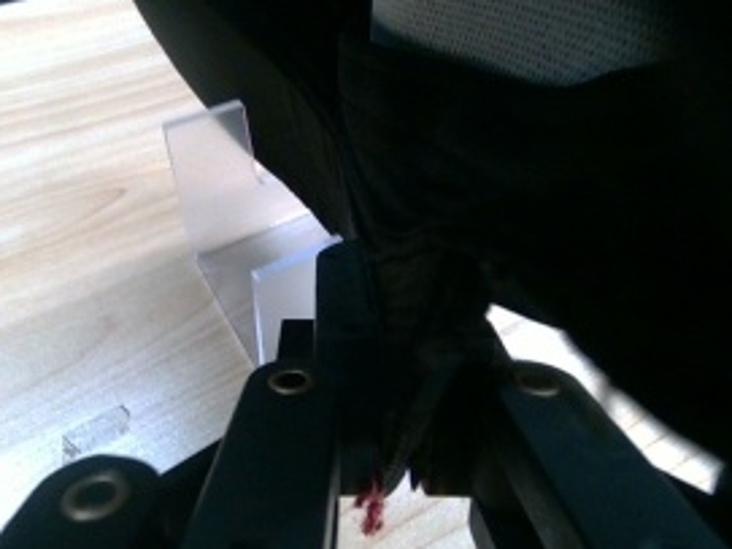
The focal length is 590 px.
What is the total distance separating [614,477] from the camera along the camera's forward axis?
0.203 feet

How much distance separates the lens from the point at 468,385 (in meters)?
0.082

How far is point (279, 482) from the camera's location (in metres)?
0.058

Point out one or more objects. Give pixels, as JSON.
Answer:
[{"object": "clear acrylic stand", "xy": [214, 182]}]

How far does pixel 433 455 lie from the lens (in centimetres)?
8.5

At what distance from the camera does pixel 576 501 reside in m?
0.058

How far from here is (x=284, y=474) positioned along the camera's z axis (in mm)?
59

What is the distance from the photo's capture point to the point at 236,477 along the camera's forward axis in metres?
0.058
